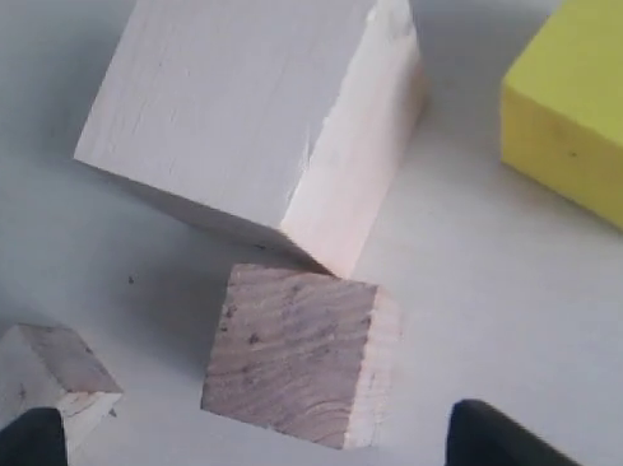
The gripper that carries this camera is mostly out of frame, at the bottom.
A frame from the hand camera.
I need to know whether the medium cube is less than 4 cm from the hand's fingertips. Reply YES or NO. NO
